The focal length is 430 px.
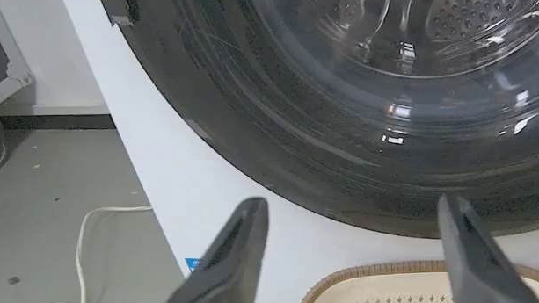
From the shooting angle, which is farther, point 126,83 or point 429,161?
point 126,83

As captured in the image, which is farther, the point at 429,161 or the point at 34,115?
the point at 34,115

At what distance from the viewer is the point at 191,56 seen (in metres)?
0.358

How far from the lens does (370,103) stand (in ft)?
1.290

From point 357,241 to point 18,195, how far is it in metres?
0.819

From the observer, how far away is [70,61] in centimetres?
112.7

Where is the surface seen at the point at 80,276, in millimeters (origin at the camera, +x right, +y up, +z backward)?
(-303, -204, -748)

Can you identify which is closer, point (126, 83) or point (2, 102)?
point (126, 83)

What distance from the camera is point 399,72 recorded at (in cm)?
39.0

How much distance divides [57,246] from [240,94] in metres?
0.619

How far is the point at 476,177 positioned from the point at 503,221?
0.169 ft

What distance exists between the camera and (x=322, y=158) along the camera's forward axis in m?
0.366

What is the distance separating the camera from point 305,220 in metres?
0.457

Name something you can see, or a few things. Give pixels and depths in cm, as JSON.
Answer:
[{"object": "steel drum", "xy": [499, 2], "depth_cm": 34.1}]

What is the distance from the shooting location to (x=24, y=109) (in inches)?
48.60

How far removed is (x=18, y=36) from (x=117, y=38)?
862 millimetres

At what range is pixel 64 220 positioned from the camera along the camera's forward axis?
2.920 ft

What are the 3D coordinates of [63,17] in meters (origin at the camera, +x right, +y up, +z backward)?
(-0.430, 0.283, -1.065)
